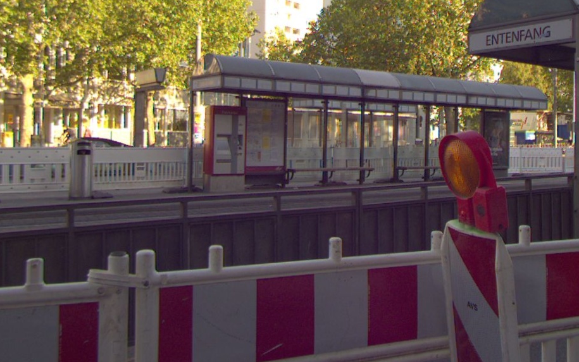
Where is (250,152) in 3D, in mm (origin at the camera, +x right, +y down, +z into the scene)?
(-944, -711, 15786)

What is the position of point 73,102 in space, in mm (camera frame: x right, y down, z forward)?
(-14364, -5135, 42464)

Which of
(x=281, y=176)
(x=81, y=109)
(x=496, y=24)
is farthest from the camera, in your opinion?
(x=81, y=109)

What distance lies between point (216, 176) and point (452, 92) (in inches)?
287

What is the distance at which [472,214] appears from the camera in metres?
5.57

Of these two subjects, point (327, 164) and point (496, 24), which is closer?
point (496, 24)

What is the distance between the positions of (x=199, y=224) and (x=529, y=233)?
5706 mm

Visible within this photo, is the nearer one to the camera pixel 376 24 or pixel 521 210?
pixel 521 210

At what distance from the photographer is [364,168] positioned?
1764 centimetres

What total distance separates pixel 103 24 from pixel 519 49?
29.9 meters

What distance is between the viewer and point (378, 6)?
59.6 m

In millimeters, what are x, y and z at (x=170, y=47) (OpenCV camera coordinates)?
(-6877, -7473, 36311)

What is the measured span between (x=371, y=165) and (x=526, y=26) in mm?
11706

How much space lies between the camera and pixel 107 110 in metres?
52.2

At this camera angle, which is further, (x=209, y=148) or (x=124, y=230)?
(x=209, y=148)

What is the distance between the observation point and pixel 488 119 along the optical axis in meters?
20.7

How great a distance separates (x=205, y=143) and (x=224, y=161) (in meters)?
0.58

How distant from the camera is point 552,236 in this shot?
20.4 ft

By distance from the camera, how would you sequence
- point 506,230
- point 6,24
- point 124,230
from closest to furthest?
point 506,230, point 124,230, point 6,24

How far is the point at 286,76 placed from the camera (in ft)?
47.0

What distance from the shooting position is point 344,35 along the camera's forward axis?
50.2 metres

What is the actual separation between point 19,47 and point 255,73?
928 inches

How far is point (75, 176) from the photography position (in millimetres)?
12941
